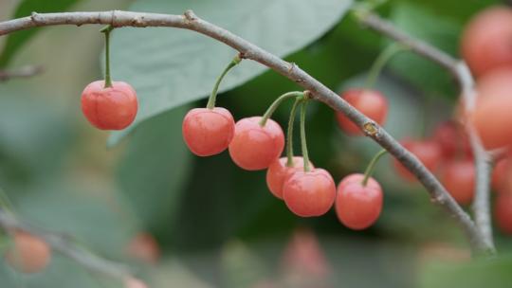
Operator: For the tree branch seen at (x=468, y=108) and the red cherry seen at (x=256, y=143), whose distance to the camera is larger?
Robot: I think the tree branch.
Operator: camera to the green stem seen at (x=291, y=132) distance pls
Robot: 25.6 cm or so.
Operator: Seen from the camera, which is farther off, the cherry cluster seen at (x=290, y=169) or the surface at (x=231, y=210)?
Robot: The surface at (x=231, y=210) lies farther out.
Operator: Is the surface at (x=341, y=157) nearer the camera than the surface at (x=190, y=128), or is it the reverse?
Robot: The surface at (x=190, y=128) is closer to the camera.
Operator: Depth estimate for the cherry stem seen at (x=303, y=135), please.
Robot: About 25.4 cm from the camera.
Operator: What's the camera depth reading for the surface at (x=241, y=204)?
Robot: 41.3 cm.
